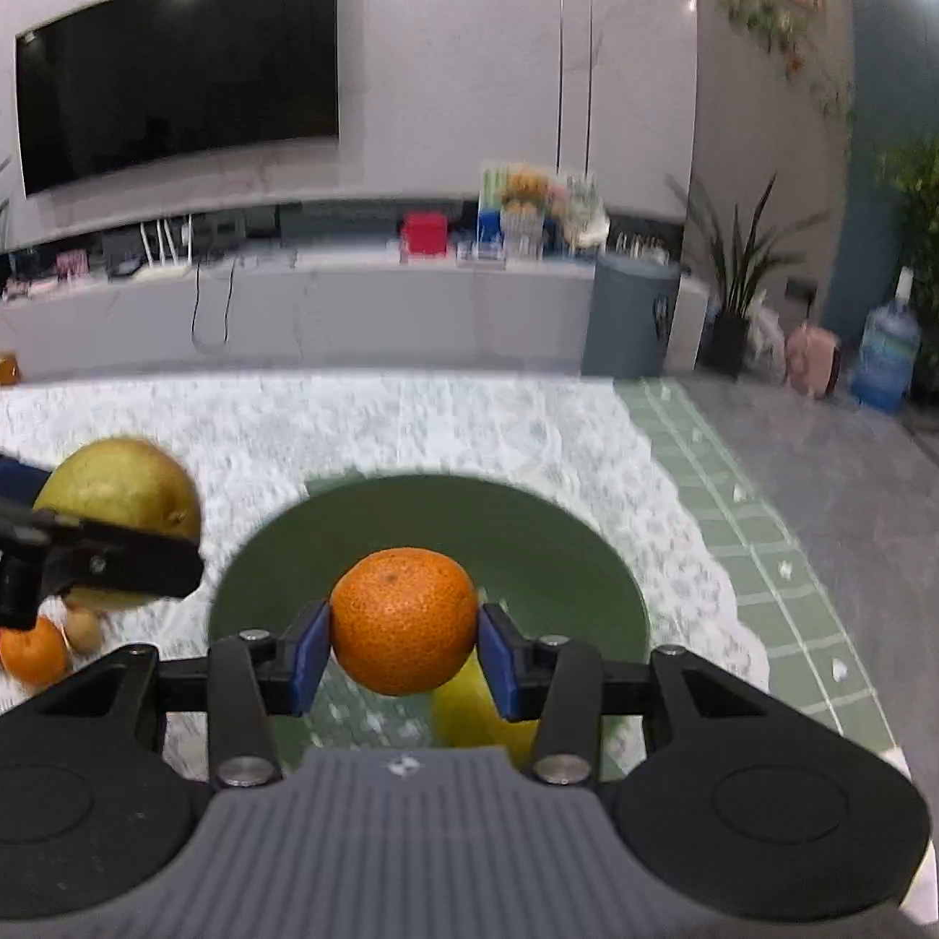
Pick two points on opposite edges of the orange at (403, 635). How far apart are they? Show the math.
Real size: about 4.0 cm
Endpoints: (403, 547), (403, 694)
Size in the image = 694 - 547 = 147 px
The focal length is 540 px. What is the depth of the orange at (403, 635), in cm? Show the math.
Distance = focal length * real size / size in the image = 540 * 4.0 / 147 = 14.7 cm
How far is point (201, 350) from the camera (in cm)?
167.9
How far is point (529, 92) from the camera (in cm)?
138.8
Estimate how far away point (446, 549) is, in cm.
32.8
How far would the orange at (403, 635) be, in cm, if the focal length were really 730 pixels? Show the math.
Distance = focal length * real size / size in the image = 730 * 4.0 / 147 = 19.9 cm
